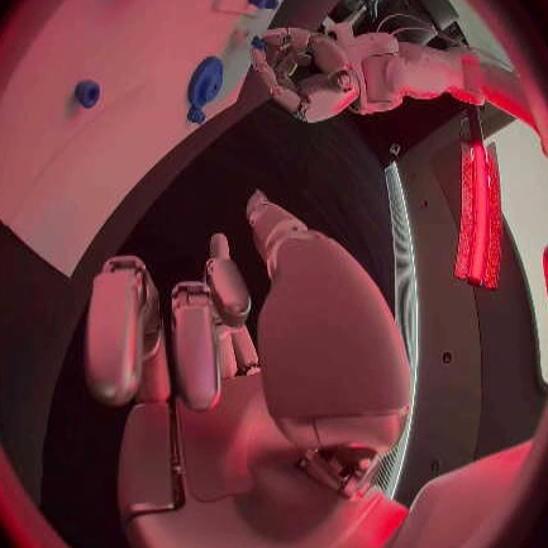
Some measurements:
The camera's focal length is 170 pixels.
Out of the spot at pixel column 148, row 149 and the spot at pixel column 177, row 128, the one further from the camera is the spot at pixel column 177, row 128.
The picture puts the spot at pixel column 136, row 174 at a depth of 15.3 cm.
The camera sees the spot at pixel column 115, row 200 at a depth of 13.9 cm.
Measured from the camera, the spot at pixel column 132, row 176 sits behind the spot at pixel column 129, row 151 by 2.7 cm.
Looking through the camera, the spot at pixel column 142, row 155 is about 14.5 cm away.
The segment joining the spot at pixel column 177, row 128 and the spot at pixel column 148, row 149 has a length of 5.4 cm.
